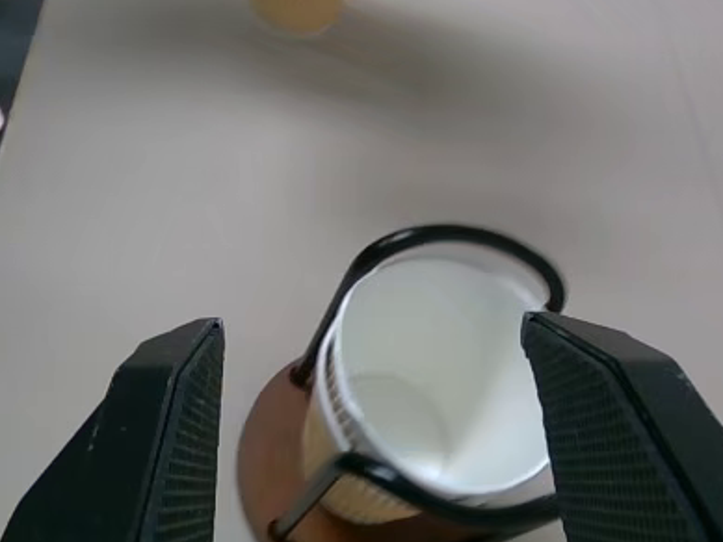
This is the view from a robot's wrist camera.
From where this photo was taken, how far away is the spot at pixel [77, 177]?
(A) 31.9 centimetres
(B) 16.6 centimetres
(A) 31.9 centimetres

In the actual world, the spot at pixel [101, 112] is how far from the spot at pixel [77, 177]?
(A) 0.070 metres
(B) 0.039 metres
(B) 0.039 metres

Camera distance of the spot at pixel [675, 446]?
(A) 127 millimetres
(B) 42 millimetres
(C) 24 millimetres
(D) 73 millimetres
(D) 73 millimetres

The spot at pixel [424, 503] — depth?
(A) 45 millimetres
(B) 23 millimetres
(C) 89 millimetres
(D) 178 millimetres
(D) 178 millimetres

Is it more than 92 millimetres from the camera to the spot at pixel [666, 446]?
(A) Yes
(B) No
(B) No

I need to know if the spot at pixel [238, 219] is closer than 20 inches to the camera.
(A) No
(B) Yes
(B) Yes

